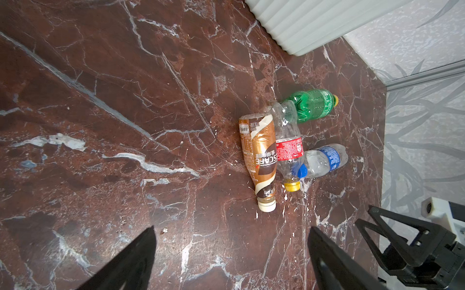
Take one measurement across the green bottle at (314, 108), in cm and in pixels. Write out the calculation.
Real size ≈ 5.7 cm
Opposite edges: (310, 90), (317, 118)
Size in pixels = √((317 - 310)² + (118 - 90)²) = 29 px
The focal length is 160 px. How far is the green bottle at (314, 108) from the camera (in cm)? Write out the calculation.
Distance = focal length · real size / size in pixels = 160 · 5.7 / 29 = 31.4 cm
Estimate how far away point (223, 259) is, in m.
0.277
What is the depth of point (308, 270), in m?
0.385
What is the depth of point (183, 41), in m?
0.257
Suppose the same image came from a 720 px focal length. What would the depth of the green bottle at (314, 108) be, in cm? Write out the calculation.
Distance = focal length · real size / size in pixels = 720 · 5.7 / 29 = 141.5 cm
